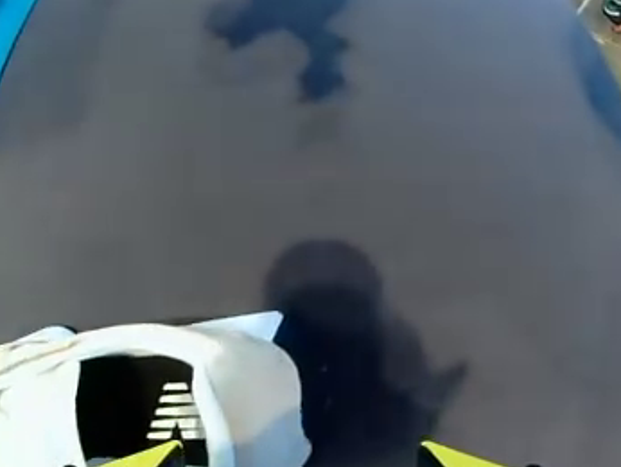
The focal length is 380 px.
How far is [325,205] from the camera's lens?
23.5cm

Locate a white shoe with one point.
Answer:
(76, 405)

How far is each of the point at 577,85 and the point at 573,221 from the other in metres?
0.147

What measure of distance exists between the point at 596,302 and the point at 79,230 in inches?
14.74

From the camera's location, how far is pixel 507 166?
0.243m

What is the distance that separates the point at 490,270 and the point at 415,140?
9.9 cm

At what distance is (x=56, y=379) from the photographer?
12.1cm

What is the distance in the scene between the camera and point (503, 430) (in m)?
0.194

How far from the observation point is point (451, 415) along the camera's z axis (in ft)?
0.649

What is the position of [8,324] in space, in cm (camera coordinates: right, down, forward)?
(-23.1, 5.7, 21.6)

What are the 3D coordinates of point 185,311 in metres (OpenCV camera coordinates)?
(-0.076, 0.046, 0.217)

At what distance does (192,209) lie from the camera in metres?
0.236

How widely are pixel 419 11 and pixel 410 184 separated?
0.581 ft

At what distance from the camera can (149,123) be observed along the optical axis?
0.840ft

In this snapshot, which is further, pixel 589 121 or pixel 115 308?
pixel 589 121

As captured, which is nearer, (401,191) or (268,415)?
(268,415)

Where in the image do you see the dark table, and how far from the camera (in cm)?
[325,115], 25.3 cm

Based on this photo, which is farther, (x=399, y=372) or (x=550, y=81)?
(x=550, y=81)

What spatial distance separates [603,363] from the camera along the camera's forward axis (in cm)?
20.3
